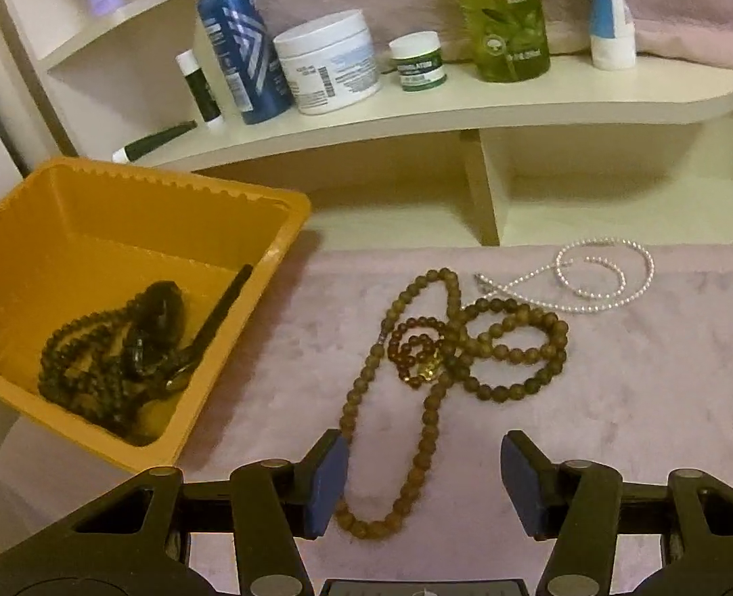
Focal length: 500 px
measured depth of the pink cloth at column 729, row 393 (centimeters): 19
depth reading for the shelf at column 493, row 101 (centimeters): 26
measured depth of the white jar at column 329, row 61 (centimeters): 30
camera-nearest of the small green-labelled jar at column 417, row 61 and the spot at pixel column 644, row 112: spot at pixel column 644, row 112
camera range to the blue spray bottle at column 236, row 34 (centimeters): 31
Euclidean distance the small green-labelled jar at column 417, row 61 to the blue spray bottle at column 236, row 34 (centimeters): 13
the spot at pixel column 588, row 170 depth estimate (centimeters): 35
